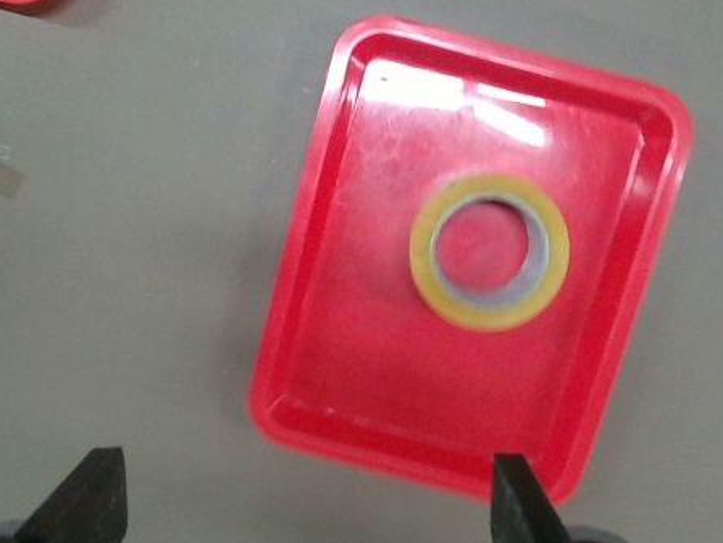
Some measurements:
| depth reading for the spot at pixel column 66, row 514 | 4.8 inches |
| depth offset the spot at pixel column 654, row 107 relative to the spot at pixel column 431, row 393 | -2.9 inches |
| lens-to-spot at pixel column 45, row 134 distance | 19.3 inches |
